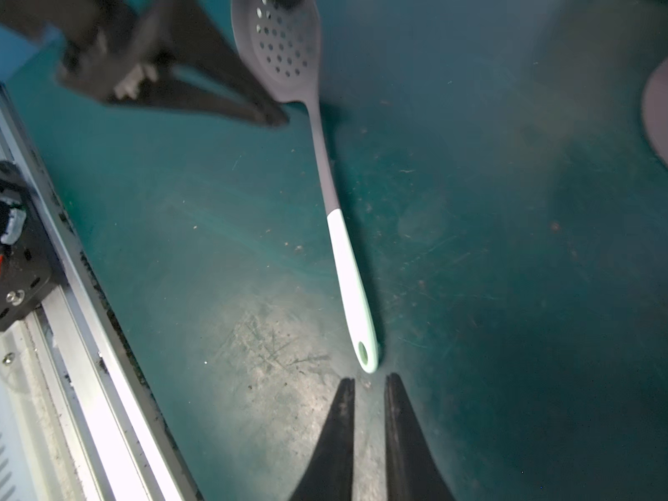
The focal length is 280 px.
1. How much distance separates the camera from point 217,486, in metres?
0.205 metres
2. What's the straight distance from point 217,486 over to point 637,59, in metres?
0.427 metres
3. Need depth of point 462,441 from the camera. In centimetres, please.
16.8 centimetres
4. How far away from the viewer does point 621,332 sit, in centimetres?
15.6 centimetres
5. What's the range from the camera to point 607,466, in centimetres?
14.5 centimetres
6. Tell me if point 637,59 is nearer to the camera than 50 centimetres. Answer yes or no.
Yes
